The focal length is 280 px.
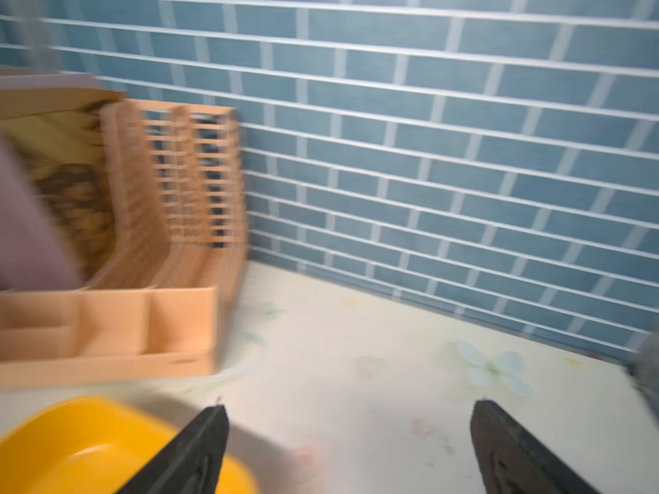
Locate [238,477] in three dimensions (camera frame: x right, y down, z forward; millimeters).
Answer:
(-79, 189, 241)

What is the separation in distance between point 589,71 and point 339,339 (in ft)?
1.554

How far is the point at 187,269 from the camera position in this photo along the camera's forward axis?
579mm

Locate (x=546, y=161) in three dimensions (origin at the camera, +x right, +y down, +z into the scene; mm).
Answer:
(308, -113, 382)

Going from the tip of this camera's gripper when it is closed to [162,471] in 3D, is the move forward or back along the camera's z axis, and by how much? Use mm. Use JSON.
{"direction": "back", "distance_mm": 28}

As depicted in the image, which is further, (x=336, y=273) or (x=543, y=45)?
(x=336, y=273)

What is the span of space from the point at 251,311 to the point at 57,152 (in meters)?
0.338

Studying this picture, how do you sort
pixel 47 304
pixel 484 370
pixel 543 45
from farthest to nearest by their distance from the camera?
pixel 484 370
pixel 47 304
pixel 543 45

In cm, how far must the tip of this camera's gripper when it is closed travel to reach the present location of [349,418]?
30.1

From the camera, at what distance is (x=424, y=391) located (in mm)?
391

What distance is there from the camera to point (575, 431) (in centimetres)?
35.6

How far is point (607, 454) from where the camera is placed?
13.08 inches

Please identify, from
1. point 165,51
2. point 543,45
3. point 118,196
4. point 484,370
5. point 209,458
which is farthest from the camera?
point 165,51

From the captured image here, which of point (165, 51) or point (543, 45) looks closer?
point (543, 45)

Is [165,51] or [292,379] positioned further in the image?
[165,51]

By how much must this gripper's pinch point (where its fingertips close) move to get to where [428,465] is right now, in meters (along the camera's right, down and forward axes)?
(0.110, 0.184, 0.218)

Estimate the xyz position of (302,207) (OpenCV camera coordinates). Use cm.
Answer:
(-5.2, -7.3, 56.4)

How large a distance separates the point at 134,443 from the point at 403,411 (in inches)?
12.34

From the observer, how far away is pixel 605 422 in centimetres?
37.1

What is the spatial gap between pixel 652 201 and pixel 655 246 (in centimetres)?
6.4

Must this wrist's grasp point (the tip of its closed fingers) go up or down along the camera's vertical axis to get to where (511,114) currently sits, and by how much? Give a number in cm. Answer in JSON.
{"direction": "up", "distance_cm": 22.3}

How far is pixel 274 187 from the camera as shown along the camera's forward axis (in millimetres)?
566

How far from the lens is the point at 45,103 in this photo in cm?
38.6

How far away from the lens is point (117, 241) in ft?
1.587

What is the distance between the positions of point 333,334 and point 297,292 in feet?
0.395

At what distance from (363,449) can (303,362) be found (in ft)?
0.452

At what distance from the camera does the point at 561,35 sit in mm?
324
